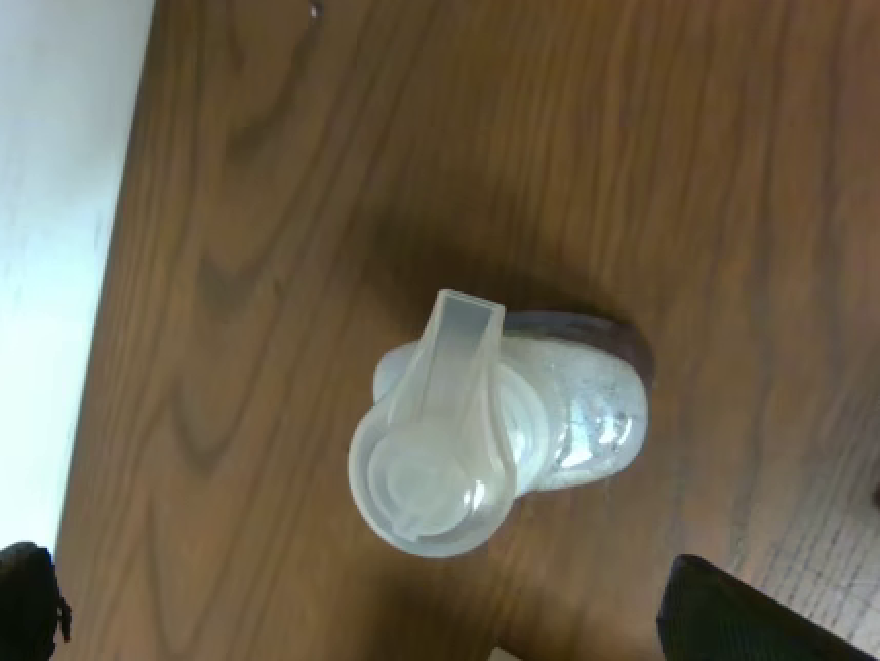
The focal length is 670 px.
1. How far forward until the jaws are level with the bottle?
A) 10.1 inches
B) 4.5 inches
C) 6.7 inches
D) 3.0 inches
D)
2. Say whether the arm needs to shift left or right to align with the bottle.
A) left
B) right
B)
